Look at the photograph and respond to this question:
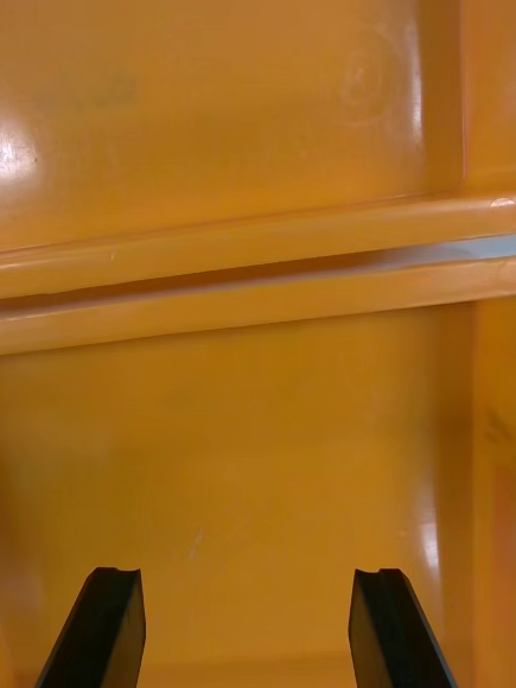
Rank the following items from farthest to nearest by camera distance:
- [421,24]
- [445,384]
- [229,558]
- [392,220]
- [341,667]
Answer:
[341,667] → [229,558] → [445,384] → [421,24] → [392,220]

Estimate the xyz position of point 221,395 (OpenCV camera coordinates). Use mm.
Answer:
(-20, 28, 256)

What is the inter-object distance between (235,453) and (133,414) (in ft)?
0.20

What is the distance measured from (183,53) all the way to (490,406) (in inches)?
9.01

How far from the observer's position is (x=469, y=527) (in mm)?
275

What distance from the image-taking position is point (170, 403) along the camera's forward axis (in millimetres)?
257

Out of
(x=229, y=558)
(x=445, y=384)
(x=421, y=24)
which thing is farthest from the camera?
(x=229, y=558)

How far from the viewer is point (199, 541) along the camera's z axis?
27.7cm

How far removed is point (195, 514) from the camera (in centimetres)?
27.3

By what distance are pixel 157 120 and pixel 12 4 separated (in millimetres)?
81

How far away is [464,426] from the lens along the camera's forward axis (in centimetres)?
26.0

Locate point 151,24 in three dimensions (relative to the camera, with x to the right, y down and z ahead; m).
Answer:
(-0.049, -0.147, 0.215)

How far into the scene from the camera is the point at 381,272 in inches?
7.05

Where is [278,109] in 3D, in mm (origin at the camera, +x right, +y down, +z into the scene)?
(10, -111, 223)

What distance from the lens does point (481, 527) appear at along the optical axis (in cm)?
26.7

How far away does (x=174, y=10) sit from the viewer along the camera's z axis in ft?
0.70

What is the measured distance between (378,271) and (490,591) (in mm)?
208

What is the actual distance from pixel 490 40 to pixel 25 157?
0.22 m

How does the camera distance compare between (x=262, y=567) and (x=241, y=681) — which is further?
(x=241, y=681)

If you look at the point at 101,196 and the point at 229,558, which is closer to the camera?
the point at 101,196

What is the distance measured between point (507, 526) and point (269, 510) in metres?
0.13

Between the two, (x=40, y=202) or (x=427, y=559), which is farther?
(x=427, y=559)

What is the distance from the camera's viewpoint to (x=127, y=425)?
0.852 ft
